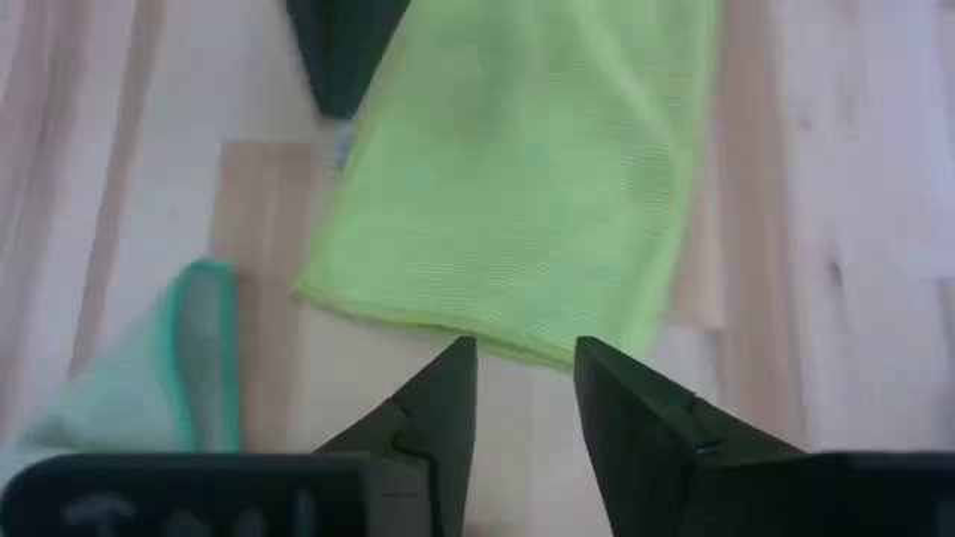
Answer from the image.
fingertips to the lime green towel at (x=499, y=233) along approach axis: 11 centimeters
